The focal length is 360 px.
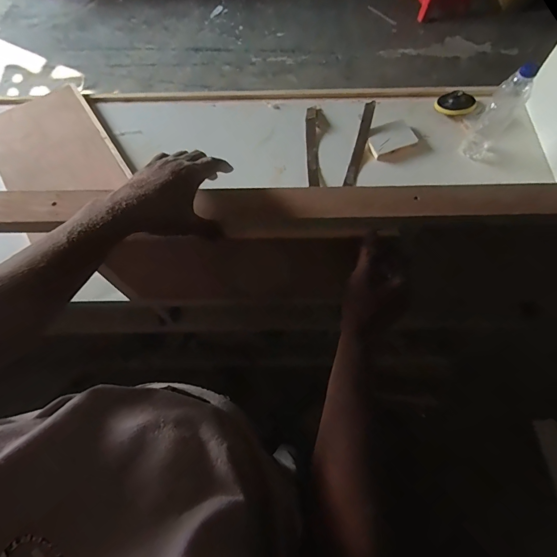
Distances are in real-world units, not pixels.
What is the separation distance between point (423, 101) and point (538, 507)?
142.6cm

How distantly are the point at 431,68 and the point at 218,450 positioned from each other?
2543 mm

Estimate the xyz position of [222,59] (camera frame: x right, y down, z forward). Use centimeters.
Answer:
(-36.2, -142.6, 232.7)

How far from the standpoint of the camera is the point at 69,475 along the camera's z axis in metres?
0.232

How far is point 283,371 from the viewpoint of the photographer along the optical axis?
128.2 cm

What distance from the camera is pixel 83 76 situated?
2.234m

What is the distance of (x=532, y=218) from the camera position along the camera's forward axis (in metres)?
0.472

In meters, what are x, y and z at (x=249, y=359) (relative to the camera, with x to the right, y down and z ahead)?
(-0.108, 0.300, 1.317)

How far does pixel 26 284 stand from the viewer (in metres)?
0.341

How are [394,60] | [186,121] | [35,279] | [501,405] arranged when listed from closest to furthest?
[35,279], [186,121], [501,405], [394,60]

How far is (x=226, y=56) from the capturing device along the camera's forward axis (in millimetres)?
2343

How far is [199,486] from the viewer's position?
0.928 feet

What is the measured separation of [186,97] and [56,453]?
3.118ft

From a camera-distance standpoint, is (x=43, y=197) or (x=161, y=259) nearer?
(x=43, y=197)

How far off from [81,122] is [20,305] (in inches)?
28.27

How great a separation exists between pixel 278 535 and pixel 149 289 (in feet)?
1.732

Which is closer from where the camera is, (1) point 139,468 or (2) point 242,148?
(1) point 139,468

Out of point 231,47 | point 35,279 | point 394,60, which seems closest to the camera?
point 35,279

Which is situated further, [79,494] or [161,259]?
[161,259]

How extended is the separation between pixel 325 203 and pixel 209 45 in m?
2.545

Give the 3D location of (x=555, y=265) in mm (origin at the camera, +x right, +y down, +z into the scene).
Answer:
(564, -27, 727)

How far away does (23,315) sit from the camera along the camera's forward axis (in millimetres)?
358

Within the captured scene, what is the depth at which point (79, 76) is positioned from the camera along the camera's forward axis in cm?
225.7
